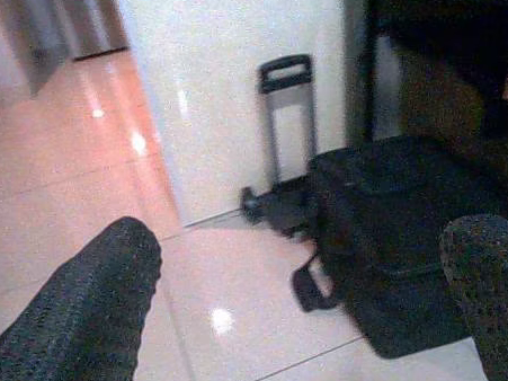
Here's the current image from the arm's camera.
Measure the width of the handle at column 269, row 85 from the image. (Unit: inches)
3.0

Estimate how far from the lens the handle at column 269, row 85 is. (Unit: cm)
114.7

